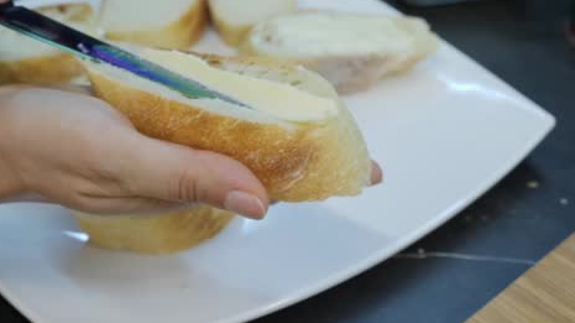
1. Tell me the distance from the viewpoint to the baguette slice @ x=257, y=135. Use a full sentence.
The range from the camera to the baguette slice @ x=257, y=135 is 42.6 cm.
2. Please tell me the depth of the knife @ x=17, y=20 as seen from the camera. Use a full sentence.
Measured from the camera, the knife @ x=17, y=20 is 46.6 cm away.
3. Depth reading at the rainbow-colored blade @ x=97, y=51? Use a full sentence.
In camera coordinates, the rainbow-colored blade @ x=97, y=51 has a depth of 44.9 cm.
4. Is the camera more than 20 cm away from the pale yellow butter @ x=247, y=87?
yes
5. Depth to point x=445, y=215, please. Use a full sentence.
Point x=445, y=215 appears at a camera distance of 49.1 cm.
6. Identify whichever of point x=516, y=233 and point x=89, y=142 lies farther from the camera. Use a full sentence.
Given point x=516, y=233 and point x=89, y=142, the farther one from the lens is point x=516, y=233.
